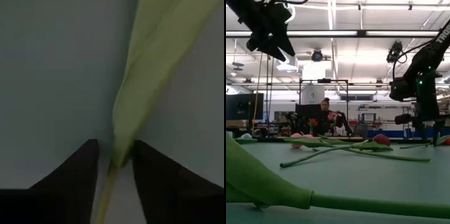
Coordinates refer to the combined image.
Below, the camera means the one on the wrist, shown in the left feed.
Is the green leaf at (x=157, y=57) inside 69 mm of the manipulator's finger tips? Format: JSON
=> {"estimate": true}
